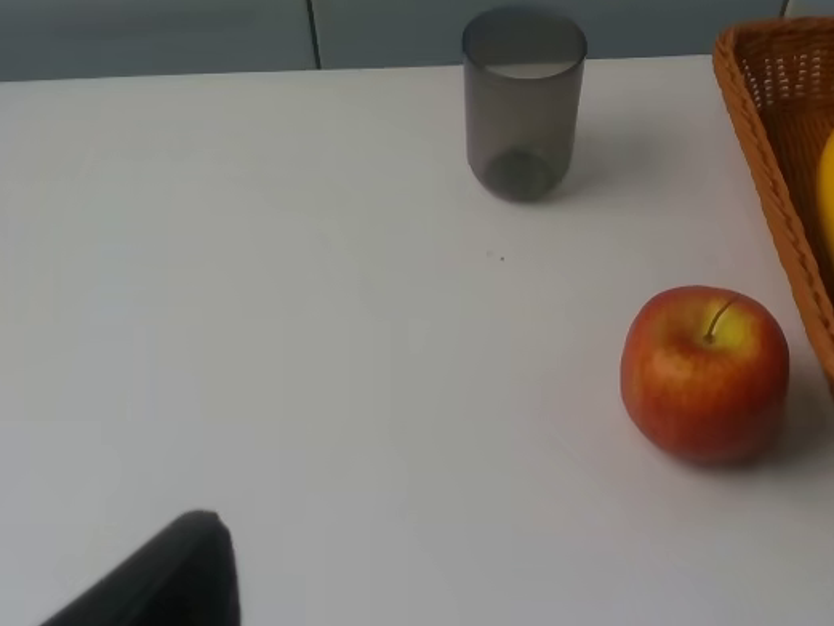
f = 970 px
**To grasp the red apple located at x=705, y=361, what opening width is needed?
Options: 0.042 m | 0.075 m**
0.075 m

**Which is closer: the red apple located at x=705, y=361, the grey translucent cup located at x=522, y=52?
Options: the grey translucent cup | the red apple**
the red apple

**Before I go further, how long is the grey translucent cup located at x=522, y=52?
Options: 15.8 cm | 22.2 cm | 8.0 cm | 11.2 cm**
11.2 cm

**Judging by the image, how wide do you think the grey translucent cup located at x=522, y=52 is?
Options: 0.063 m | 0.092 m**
0.063 m

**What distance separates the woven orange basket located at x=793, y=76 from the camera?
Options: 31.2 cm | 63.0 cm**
63.0 cm

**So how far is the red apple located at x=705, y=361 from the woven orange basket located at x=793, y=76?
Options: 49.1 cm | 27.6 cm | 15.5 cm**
27.6 cm

